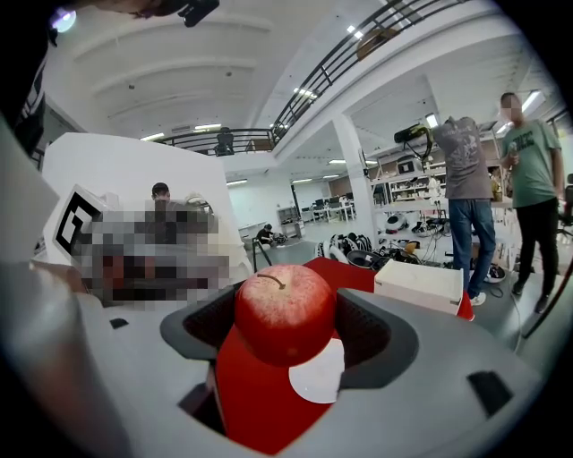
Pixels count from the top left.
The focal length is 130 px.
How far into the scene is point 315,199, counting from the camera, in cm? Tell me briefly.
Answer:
From where the picture was taken, point 315,199 is about 637.1 centimeters away.
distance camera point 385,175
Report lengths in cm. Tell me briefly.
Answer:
Point 385,175 is at a depth of 171.1 centimeters.
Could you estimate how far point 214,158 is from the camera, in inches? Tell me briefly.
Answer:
Relative to the camera, point 214,158 sits at a depth of 74.1 inches.
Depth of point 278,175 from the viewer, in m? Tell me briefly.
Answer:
From the lens, point 278,175 is about 5.104 meters away.
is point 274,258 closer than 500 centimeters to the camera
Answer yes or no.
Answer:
Yes.
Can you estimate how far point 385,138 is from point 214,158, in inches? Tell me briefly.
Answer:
The actual distance between point 214,158 and point 385,138 is close to 191.2 inches.
